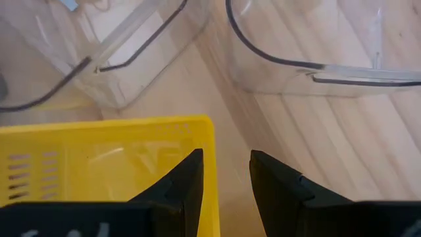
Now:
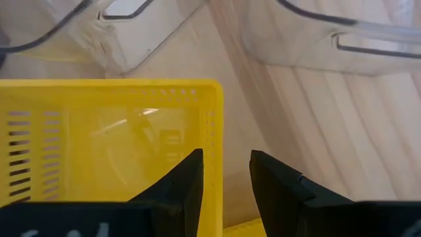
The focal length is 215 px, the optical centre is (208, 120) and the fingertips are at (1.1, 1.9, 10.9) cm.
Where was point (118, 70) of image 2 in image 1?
[114, 107]
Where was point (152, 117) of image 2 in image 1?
[148, 144]
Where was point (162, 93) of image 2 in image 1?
[157, 128]
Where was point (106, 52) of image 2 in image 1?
[103, 95]
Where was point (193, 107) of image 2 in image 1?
[187, 139]
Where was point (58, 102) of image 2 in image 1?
[58, 142]
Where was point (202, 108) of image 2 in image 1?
[196, 139]
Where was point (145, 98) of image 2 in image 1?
[142, 133]
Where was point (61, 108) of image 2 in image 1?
[61, 147]
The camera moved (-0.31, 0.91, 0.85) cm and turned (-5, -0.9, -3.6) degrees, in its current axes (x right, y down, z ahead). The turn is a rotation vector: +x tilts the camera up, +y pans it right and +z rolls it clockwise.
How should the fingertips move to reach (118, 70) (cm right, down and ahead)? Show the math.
Same point in image 1: (114, 107)
Lens distortion: small
Without the rotation = (114, 107) rotated by (5, 0.9, 3.6) degrees = (119, 82)
Shift in y = 82 - 70 = 12 px
Pixels from centre = 82 - 120 = -38 px
Depth = (focal length * move down - pixels from centre * move ahead) / shift = (215 * 0.91 - (-38) * 0.85) / 12 = (195.65 - (-32.3)) / 12 = 227.95 / 12 = 19.0 cm
Right of the camera = (x - centre x) * depth / focal length = (118 - 208) * 19.0 / 215 = -8.0 cm
Down from the camera = (y - centre y) * depth / focal length = (70 - 120) * 19.0 / 215 = -4.4 cm
Offset = (right, down, depth) - fingertips = (-8.0, -4.4, 19.0) - (1.1, 1.9, 10.9) = (-9.1, -6.3, 8.1) cm
Between the fingers? no
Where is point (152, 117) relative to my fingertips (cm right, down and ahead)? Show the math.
Same point in image 1: (148, 144)
Lens distortion: small
Without the rotation = (148, 144) rotated by (5, 0.9, 3.6) degrees = (151, 121)
Shift in y = 121 - 117 = 4 px, too small to triangulate
Depth by eye ~ 18.4 cm
Right of the camera = (x - centre x) * depth / focal length = (152 - 208) * 18.4 / 215 = -4.8 cm
Down from the camera = (y - centre y) * depth / focal length = (117 - 120) * 18.4 / 215 = -0.3 cm
Offset = (right, down, depth) - fingertips = (-4.8, -0.3, 18.4) - (1.1, 1.9, 10.9) = (-5.9, -2.2, 7.5) cm
Between the fingers? no
